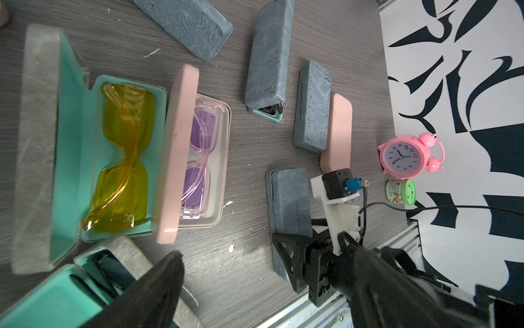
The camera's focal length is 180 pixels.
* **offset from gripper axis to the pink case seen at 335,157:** 143 mm to the right and 81 mm down
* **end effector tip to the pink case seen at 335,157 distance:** 319 mm
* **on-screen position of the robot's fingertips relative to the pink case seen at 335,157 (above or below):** below
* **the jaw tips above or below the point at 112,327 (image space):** above
